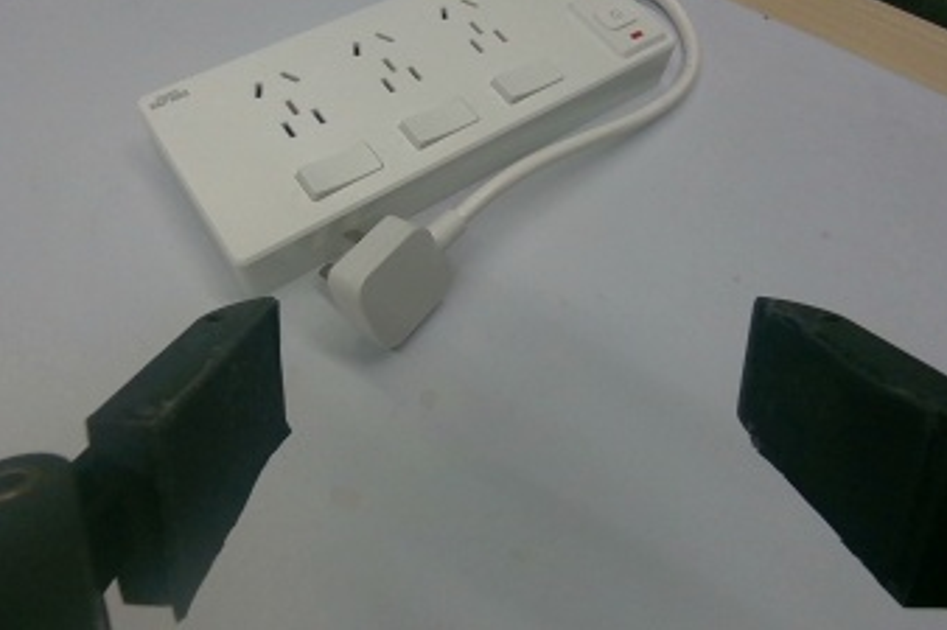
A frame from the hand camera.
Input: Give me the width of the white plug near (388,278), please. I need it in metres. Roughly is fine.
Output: About 0.04 metres
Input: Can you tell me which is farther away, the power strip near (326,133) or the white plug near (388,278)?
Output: The power strip
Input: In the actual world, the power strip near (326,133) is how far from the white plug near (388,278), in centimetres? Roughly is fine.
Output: About 7 centimetres
